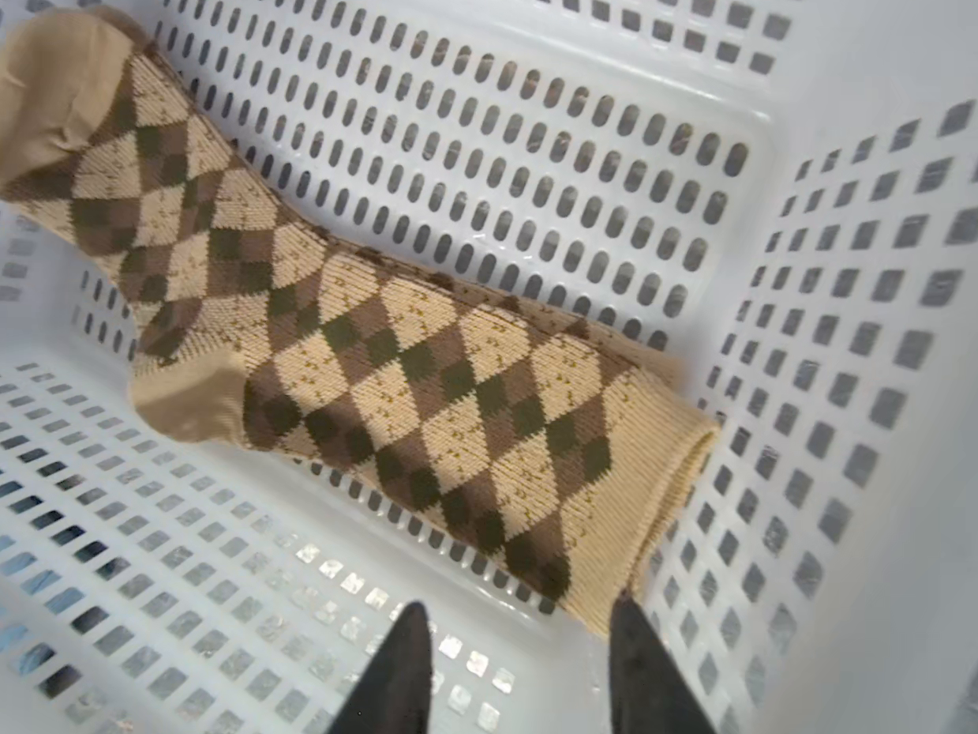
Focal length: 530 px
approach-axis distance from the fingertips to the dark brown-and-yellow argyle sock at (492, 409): 9cm
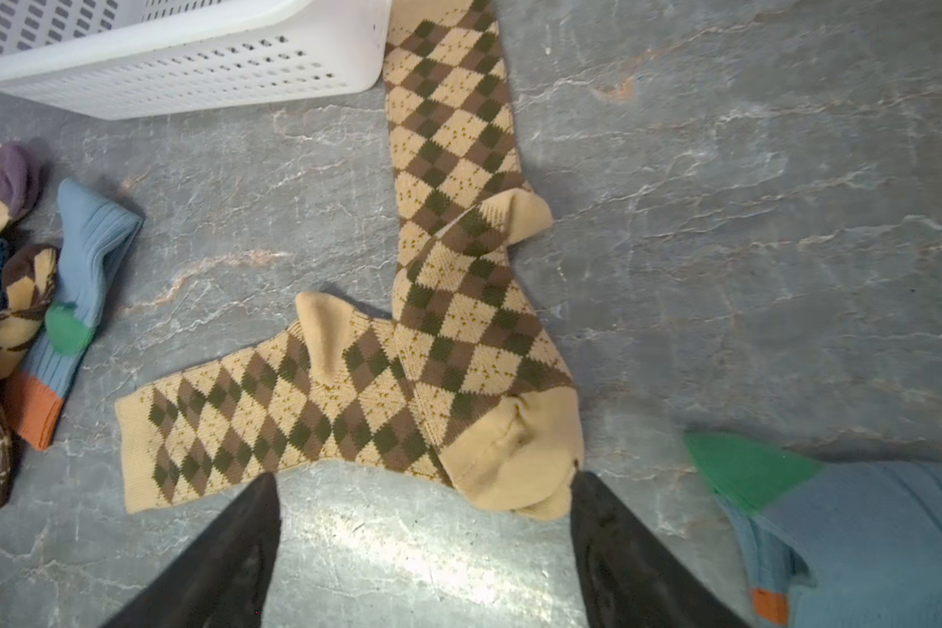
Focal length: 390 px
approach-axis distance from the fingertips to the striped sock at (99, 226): 22cm
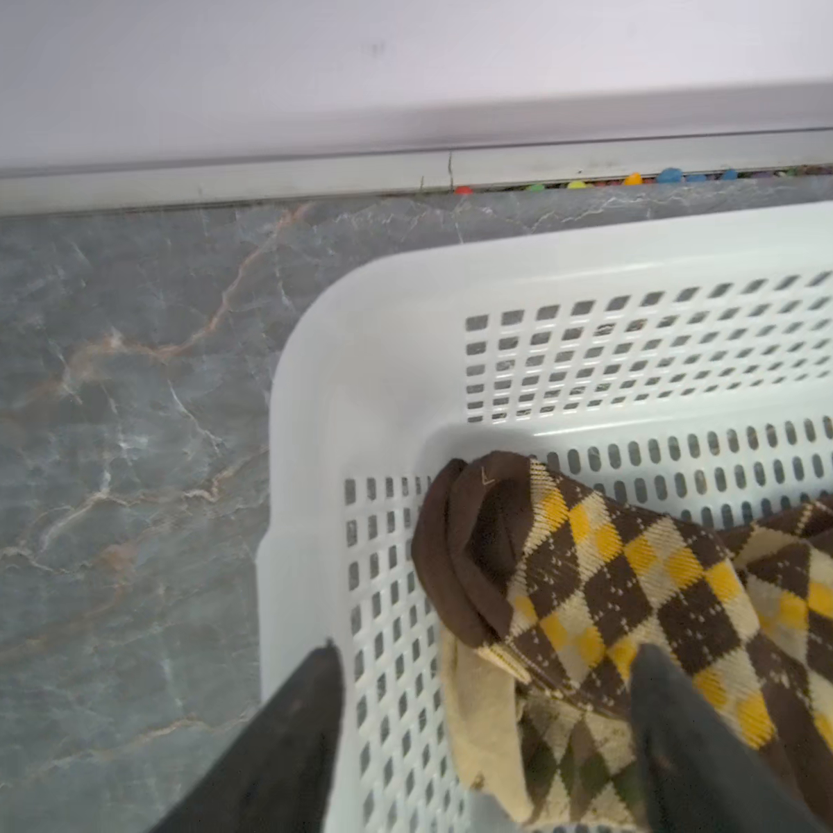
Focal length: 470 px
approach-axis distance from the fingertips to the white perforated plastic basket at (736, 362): 11cm
